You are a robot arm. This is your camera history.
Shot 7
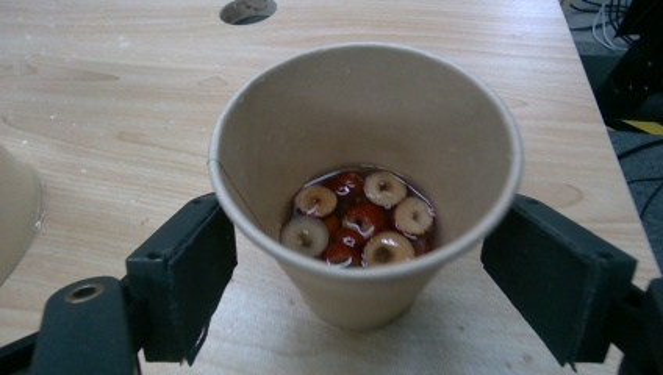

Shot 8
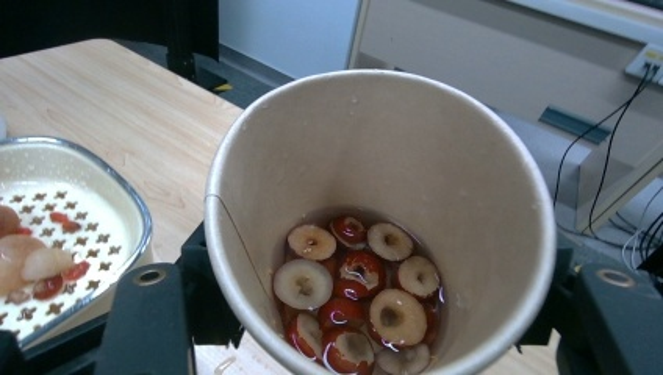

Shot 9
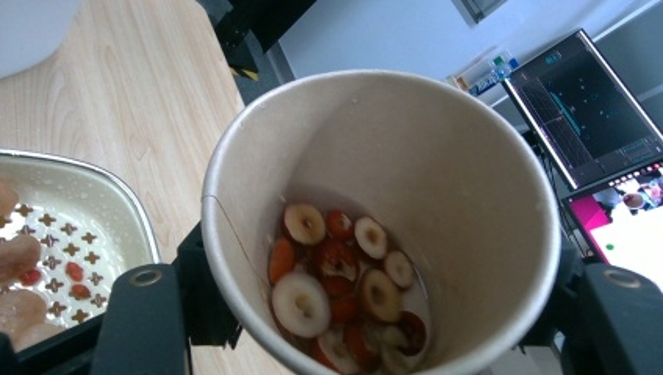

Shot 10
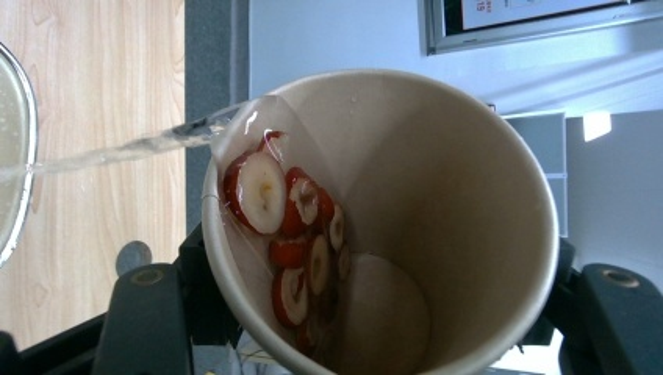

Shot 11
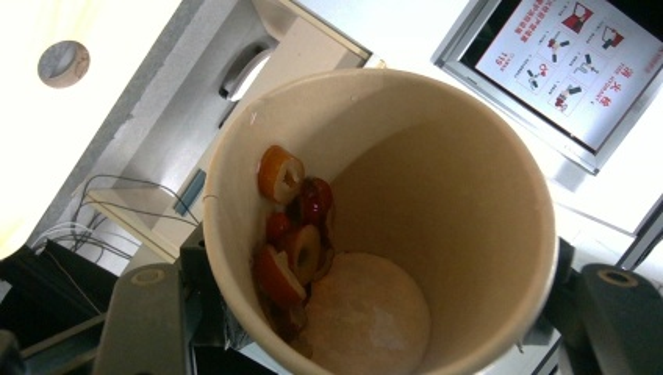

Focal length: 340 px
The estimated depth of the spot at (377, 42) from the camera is 1.383 m.
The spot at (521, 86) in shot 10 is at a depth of 1.432 m.
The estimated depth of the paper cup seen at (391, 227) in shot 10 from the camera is 0.143 m.
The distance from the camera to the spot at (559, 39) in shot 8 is 1.059 m.
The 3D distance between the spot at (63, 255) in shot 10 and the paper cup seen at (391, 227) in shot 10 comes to 0.335 m.
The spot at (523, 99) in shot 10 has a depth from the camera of 1.587 m.
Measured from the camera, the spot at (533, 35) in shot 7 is 0.242 m away.
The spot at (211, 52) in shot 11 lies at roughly 1.586 m from the camera.
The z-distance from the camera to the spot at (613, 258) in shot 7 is 0.061 m.
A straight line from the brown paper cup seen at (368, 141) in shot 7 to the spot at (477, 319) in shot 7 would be 0.081 m long.
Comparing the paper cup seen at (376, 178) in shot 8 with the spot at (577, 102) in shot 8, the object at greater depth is the spot at (577, 102) in shot 8.
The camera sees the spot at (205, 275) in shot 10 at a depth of 0.075 m.
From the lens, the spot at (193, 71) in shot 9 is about 0.485 m away.
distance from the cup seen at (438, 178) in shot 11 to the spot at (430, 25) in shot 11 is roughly 1.462 m
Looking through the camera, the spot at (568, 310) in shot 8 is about 0.066 m away.
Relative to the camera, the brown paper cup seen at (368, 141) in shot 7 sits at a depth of 0.127 m.
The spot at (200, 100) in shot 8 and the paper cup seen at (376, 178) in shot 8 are 0.454 m apart.
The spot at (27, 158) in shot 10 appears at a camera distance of 0.188 m.
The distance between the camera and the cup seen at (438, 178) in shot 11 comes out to 0.112 m.
